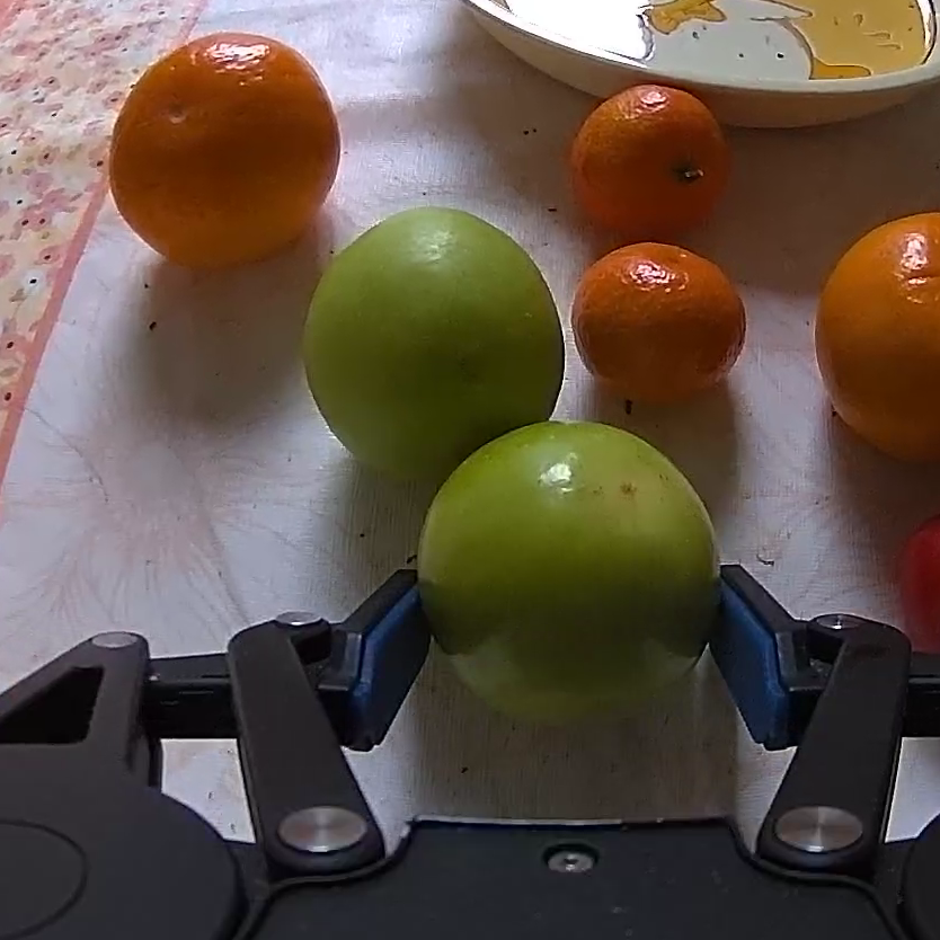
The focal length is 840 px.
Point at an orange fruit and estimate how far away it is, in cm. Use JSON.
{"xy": [223, 151], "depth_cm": 17.9}
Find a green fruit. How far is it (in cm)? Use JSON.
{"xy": [568, 548], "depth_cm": 11.9}
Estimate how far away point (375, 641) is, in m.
0.113
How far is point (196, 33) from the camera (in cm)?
26.7
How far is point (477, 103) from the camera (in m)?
0.243
